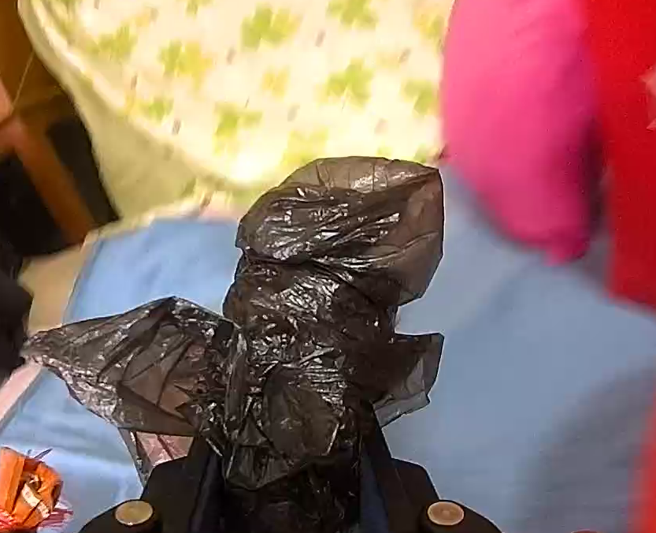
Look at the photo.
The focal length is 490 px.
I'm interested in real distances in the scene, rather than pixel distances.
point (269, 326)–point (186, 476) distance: 4 centimeters
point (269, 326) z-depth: 11 centimeters
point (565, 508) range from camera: 22 centimeters
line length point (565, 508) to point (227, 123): 91 centimeters
